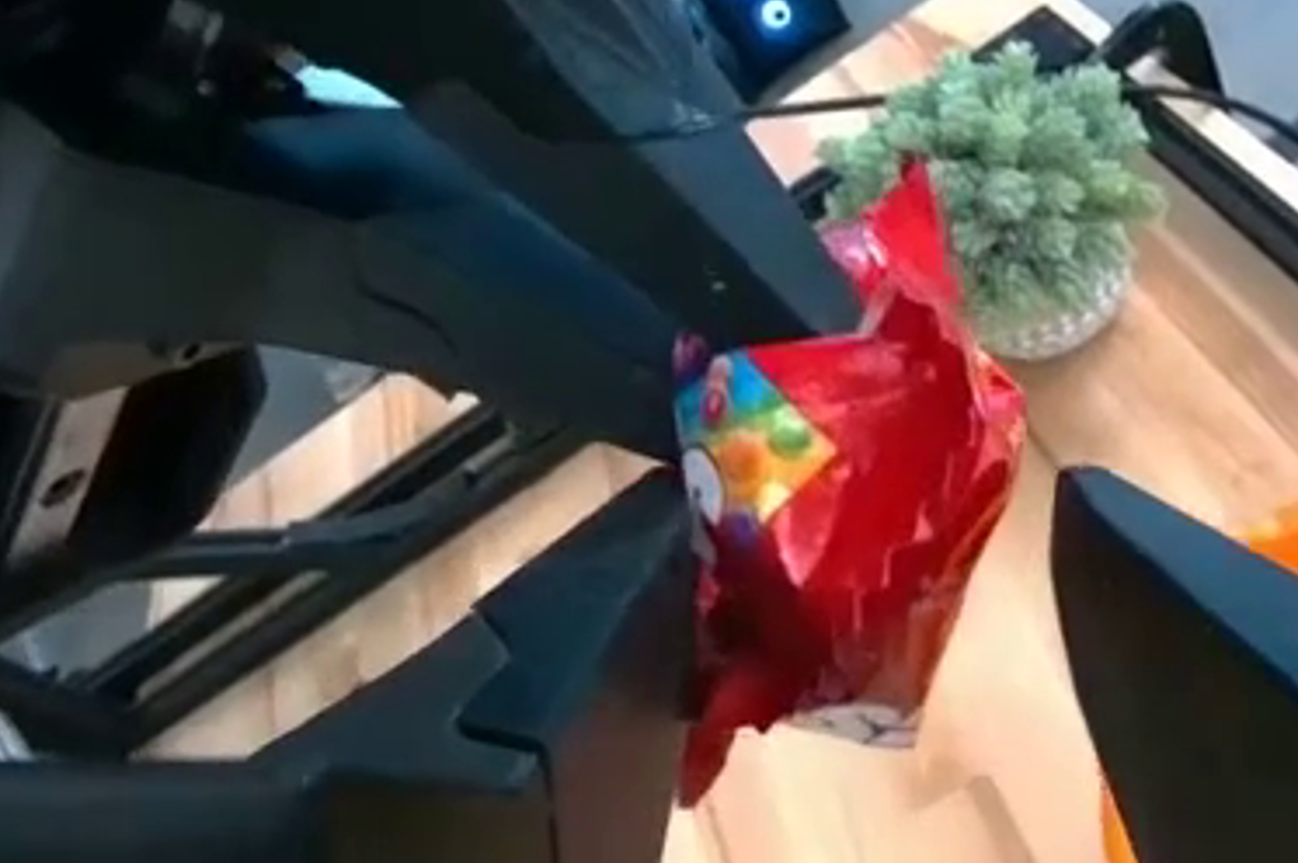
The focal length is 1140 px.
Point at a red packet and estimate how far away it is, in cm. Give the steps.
Pixel: (854, 433)
Edges: (692, 487), (1012, 481)
Size in the image = √((1012 − 692)² + (487 − 481)²) = 320 px
True size ≈ 2.7 cm
Depth = focal length × true size ÷ size in the image = 1140 × 2.7 ÷ 320 = 9.6 cm
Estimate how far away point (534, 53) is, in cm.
9.7
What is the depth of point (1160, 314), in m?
0.543
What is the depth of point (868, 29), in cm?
235.1
